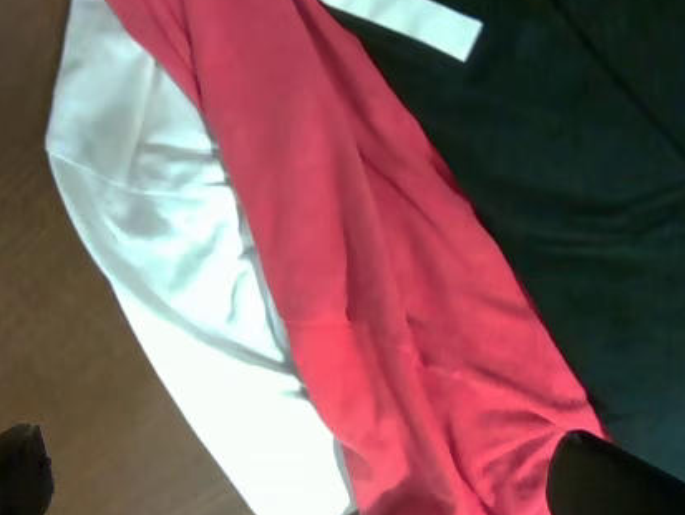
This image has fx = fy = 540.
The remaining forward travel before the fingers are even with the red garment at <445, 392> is 11.1 centimeters.
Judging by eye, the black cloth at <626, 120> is 19.8 centimeters from the camera.
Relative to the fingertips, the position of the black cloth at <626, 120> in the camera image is higher.
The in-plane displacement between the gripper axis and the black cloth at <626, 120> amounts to 12.1 centimeters to the right and 3.5 centimeters up.
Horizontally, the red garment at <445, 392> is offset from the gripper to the right.
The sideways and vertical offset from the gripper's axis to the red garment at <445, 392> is 6.1 centimeters to the right and 7.4 centimeters down.
